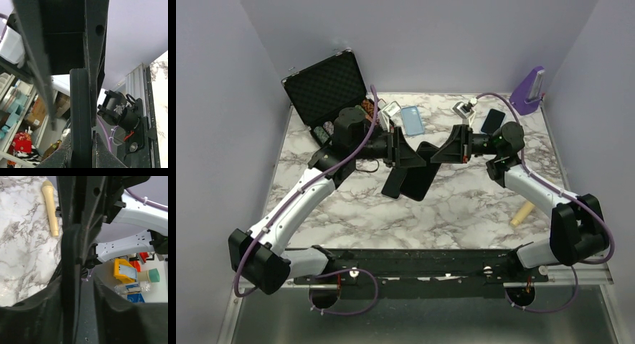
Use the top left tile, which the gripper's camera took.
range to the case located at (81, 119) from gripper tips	0.040 m
